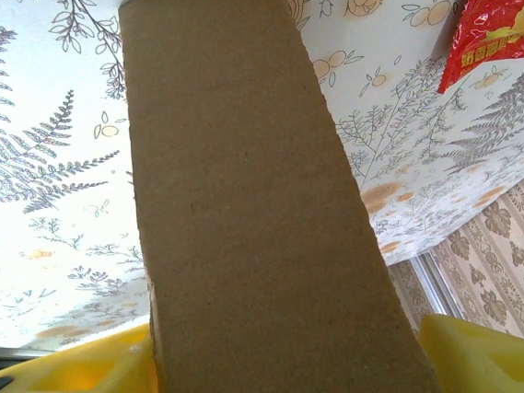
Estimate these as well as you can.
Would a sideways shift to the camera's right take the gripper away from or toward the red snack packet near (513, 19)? toward
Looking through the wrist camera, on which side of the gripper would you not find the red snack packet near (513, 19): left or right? left
